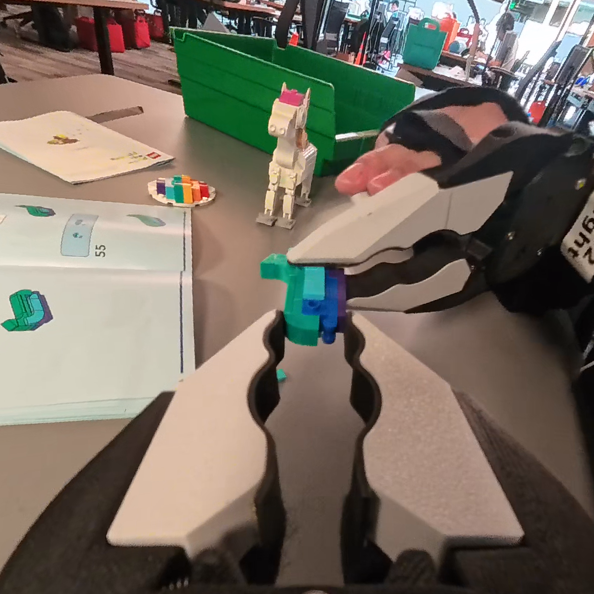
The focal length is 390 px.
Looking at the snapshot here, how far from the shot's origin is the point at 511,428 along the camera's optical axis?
22.1 cm

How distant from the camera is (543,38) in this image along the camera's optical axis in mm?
5048

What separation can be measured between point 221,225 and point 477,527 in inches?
13.73

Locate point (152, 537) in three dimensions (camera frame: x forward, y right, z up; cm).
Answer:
(5.9, -2.4, -4.0)

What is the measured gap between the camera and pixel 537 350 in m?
0.291

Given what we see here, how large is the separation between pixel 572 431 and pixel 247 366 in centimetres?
23.5

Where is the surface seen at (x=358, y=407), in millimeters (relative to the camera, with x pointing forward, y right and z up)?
(109, 18, -34)

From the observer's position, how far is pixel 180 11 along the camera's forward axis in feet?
15.527

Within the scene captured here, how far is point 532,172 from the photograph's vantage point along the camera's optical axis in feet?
0.576

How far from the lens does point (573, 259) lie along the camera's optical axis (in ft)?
0.681

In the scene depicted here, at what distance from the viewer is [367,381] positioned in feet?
0.321

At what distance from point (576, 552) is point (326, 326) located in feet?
0.301

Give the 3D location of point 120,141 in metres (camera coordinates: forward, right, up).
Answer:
(0.498, -0.204, 0.174)

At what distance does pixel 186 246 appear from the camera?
0.308m

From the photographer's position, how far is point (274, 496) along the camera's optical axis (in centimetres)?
7.3
